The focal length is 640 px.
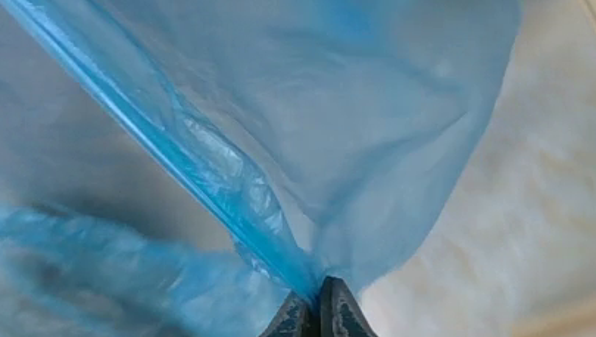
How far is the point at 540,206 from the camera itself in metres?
0.436

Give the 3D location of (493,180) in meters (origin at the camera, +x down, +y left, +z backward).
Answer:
(0.009, -0.145, -0.463)

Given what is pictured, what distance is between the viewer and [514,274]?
425mm

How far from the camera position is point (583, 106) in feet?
1.475

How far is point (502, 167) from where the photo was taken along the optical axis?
463 mm

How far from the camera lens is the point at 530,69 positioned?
48.4cm

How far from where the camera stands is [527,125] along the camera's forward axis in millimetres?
467

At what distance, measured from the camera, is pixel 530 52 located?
0.491 meters

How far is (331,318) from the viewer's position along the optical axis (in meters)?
0.115

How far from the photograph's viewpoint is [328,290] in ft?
0.435
